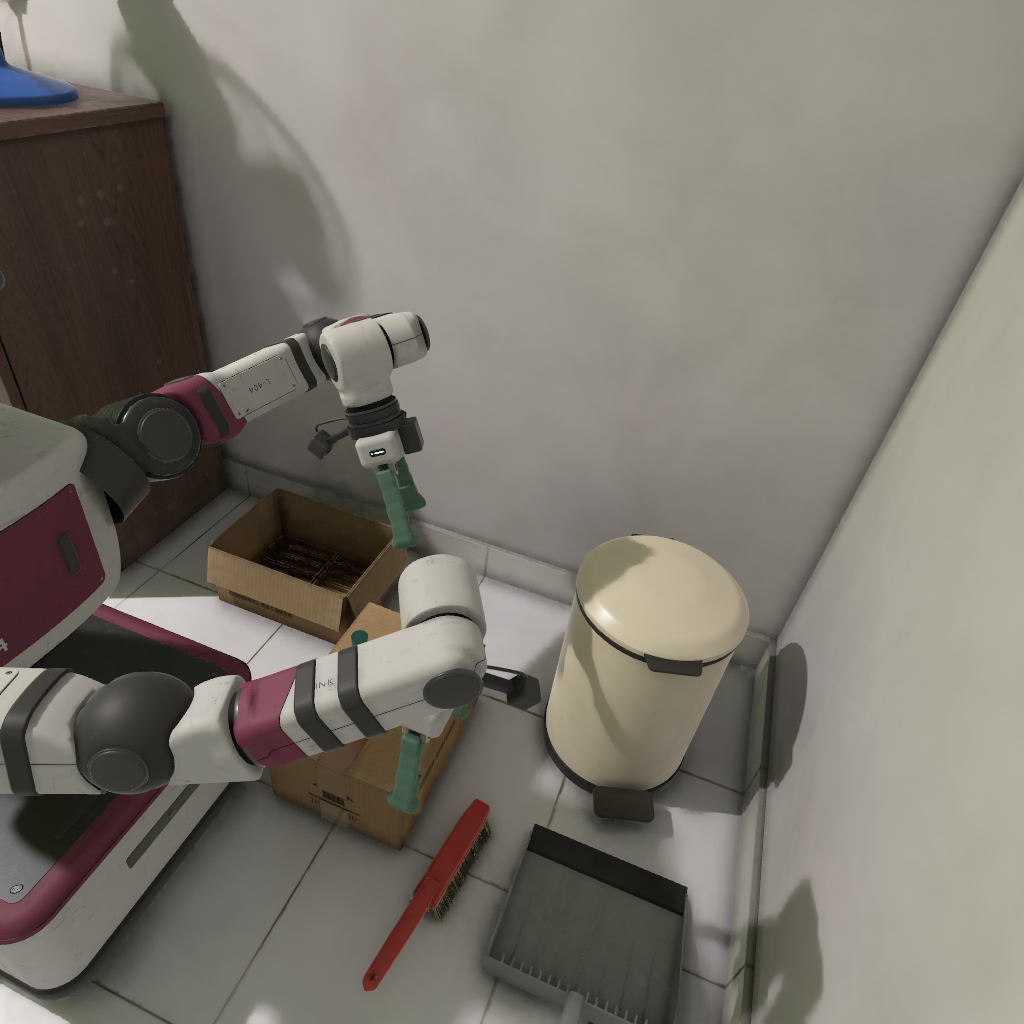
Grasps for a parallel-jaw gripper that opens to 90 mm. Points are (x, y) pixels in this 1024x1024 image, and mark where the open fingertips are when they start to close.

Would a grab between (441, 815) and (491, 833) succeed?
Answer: No

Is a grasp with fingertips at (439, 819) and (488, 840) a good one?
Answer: No

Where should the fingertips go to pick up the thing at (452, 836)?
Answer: [[412, 882], [447, 905]]

